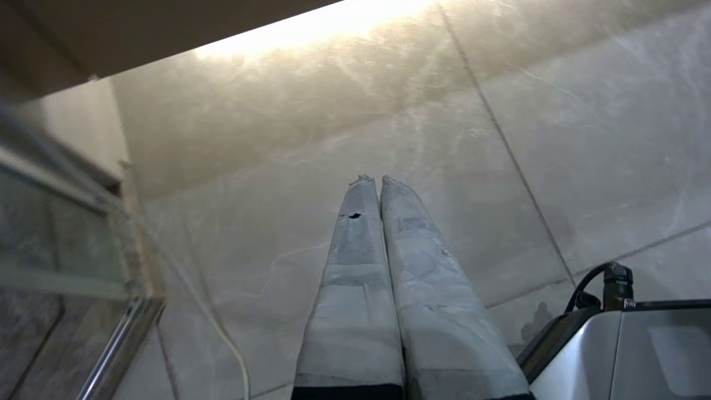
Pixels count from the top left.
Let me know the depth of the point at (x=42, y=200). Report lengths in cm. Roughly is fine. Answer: 48
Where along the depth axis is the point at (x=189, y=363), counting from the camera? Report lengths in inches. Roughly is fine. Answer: 23
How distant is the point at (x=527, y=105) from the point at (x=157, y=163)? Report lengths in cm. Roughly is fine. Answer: 59
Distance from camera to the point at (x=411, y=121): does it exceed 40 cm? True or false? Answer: True
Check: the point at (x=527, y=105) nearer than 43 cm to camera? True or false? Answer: False
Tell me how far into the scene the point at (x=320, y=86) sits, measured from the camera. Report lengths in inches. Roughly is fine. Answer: 29
